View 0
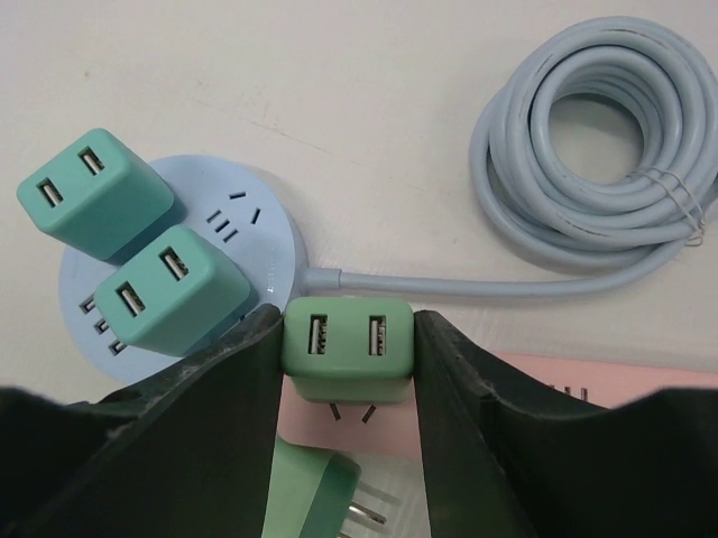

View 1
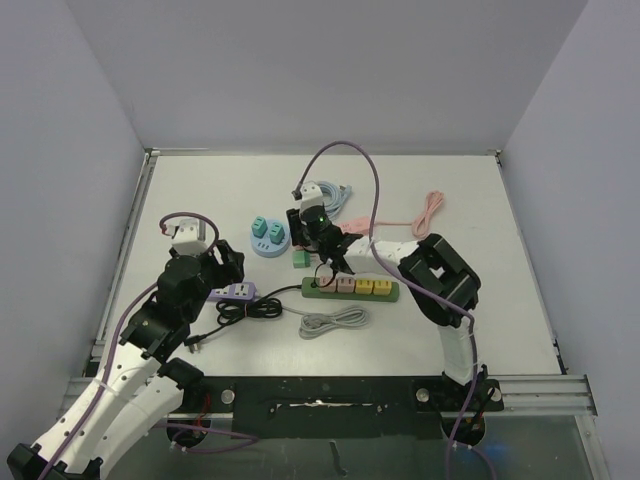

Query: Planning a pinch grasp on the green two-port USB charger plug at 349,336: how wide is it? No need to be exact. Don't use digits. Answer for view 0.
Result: Four centimetres
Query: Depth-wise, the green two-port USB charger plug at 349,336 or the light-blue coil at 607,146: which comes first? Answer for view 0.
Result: The green two-port USB charger plug
